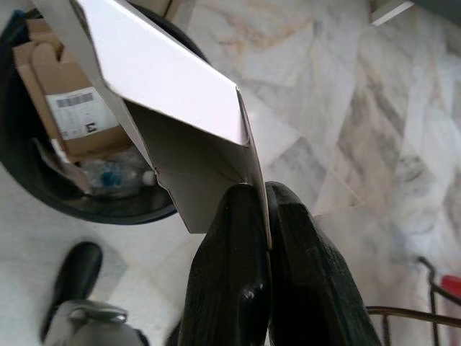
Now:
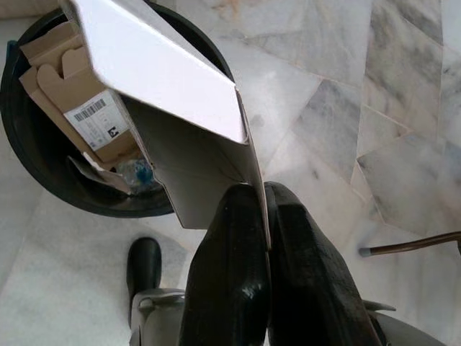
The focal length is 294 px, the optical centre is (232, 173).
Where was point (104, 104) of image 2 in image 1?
[91, 99]
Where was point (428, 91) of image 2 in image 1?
[384, 173]
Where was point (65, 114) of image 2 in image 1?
[48, 96]
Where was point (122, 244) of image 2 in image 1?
[62, 244]
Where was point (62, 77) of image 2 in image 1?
[58, 60]
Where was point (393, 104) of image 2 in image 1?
[354, 176]
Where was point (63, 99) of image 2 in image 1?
[51, 81]
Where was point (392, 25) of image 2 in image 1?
[368, 108]
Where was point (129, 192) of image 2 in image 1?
[86, 192]
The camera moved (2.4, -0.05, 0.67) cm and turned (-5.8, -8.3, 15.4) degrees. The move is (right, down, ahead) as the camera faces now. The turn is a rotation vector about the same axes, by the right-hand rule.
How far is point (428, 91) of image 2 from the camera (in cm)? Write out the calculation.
Same point in image 1: (384, 173)
Lens distortion: small
Without the rotation = (384, 173) rotated by (5.8, 8.3, -15.4) degrees = (434, 91)
Disparity in x = 434 - 428 = 6 px, too small to triangulate
Depth by eye ≈ 92.7 cm
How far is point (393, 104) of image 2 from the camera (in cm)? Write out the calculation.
Same point in image 1: (354, 176)
Lens distortion: small
Without the rotation = (354, 176) rotated by (5.8, 8.3, -15.4) degrees = (400, 104)
Disparity in x = 400 - 393 = 7 px, too small to triangulate
Depth by eye ≈ 88.3 cm
